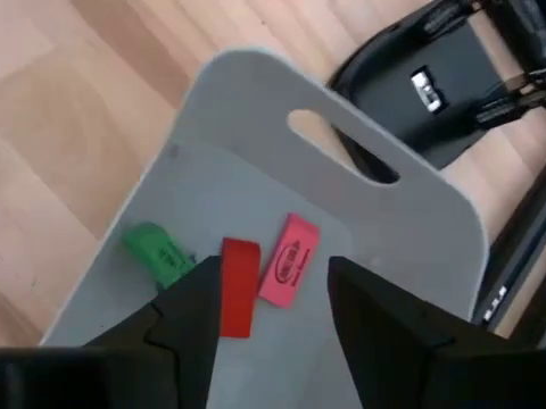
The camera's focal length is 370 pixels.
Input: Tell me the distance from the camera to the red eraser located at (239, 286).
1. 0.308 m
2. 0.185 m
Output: 2. 0.185 m
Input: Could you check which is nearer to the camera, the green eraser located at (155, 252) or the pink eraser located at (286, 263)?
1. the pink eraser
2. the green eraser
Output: 2. the green eraser
